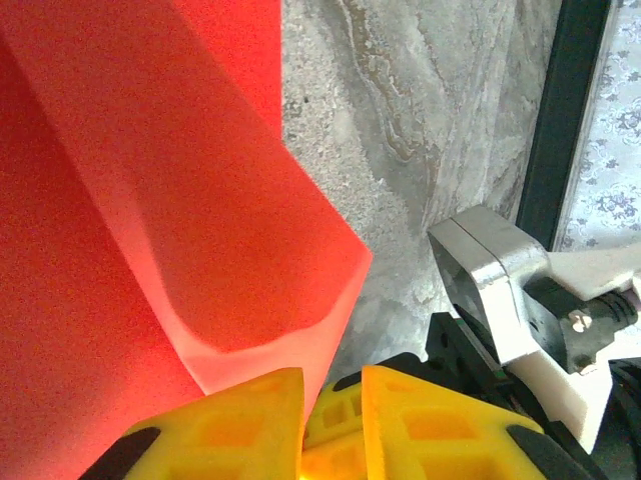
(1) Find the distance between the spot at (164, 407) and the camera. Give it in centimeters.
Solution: 10.1 centimeters
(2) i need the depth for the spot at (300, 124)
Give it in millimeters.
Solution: 123 millimeters
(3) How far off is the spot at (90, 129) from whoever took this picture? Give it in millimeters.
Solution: 74 millimeters
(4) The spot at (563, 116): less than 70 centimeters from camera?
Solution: yes
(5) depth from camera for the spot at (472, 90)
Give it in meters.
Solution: 0.242 meters
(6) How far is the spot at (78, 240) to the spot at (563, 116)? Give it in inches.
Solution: 18.8 inches
